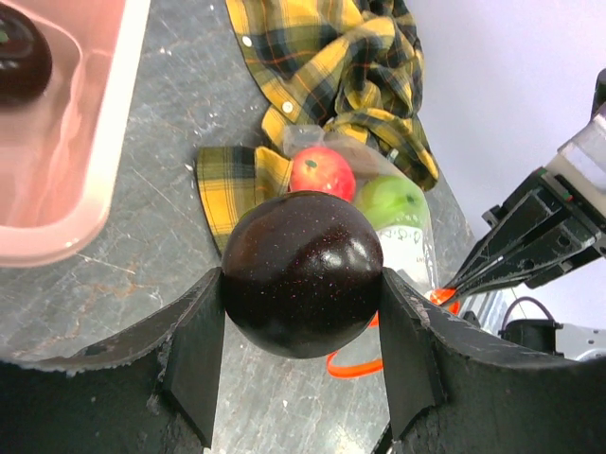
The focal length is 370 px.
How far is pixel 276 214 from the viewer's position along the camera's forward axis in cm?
13.1

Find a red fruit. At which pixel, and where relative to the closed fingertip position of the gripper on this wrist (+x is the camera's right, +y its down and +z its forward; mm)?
(320,170), offset (14, -76, 229)

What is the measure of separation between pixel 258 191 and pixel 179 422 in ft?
1.021

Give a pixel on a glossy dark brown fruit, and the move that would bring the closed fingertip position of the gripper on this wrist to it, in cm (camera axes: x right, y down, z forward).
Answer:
[303,260], offset (0.1, -0.8, -2.7)

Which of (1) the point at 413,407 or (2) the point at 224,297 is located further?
(2) the point at 224,297

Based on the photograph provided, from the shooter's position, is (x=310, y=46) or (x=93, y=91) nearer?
(x=93, y=91)

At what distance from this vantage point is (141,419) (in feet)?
0.211

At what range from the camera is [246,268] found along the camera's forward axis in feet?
0.413

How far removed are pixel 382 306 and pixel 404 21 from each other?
682 mm

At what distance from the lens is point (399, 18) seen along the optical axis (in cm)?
66.9

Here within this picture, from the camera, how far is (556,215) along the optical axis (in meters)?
0.259

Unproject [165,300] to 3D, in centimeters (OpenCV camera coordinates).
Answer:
(-12.1, 6.2, 31.0)

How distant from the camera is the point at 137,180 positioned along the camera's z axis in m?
0.323

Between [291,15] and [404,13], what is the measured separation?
312 millimetres

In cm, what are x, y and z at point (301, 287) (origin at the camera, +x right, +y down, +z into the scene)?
(-0.2, 2.0, 12.2)

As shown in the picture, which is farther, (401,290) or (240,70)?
(240,70)

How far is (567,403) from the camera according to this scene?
0.138 feet

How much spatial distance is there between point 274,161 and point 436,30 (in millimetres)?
516

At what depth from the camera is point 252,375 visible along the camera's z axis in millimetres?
344
